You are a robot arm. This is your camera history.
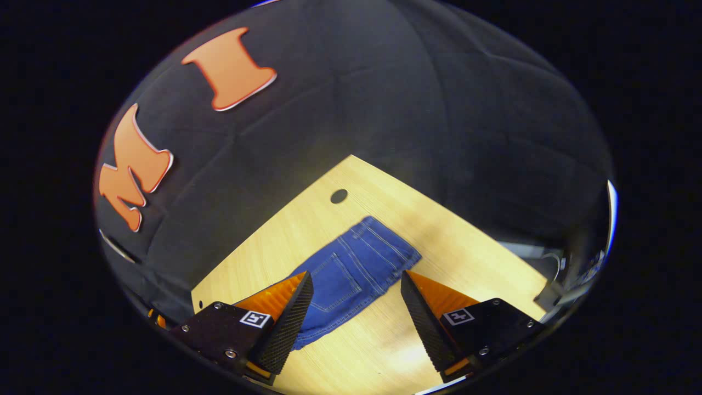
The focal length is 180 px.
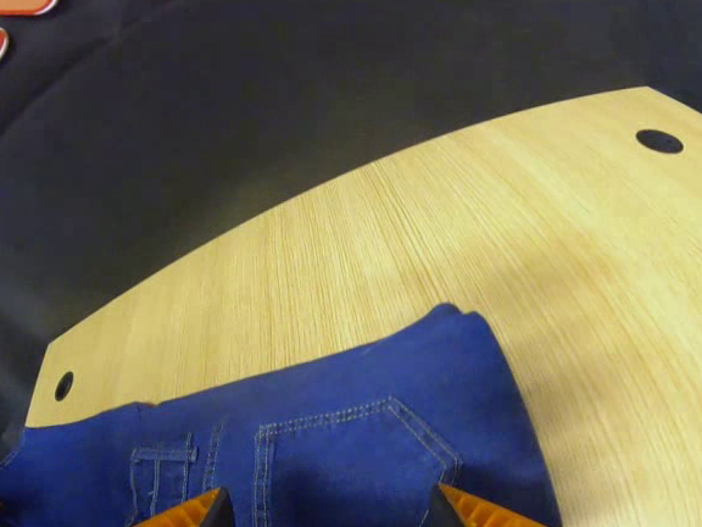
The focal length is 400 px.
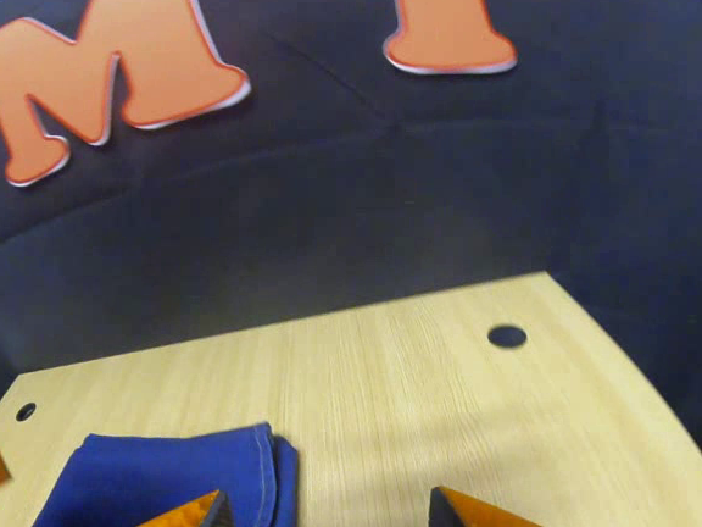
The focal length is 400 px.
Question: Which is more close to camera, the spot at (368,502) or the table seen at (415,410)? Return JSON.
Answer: {"result": "spot at (368,502)"}

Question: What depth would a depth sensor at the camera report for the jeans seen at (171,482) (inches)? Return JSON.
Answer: {"result_in": 12.4}

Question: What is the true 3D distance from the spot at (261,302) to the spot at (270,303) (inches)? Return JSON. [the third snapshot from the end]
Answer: {"result_in": 0.2}

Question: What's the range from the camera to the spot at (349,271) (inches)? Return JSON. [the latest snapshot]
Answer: {"result_in": 23.1}

